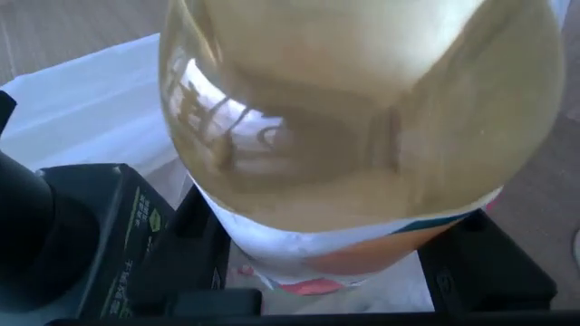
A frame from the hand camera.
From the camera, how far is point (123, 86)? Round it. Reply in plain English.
19 cm from the camera.
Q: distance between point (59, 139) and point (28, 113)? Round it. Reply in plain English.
roughly 2 cm
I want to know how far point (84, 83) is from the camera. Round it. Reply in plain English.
Point (84, 83) sits about 18 cm away.
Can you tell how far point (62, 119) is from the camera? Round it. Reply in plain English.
Roughly 18 cm from the viewpoint.
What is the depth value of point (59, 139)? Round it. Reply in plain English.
About 18 cm from the camera.
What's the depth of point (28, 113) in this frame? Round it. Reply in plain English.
It's roughly 17 cm from the lens.
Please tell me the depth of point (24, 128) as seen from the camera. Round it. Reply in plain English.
Maybe 17 cm.
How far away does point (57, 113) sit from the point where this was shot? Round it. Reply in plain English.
Point (57, 113) sits about 17 cm away.
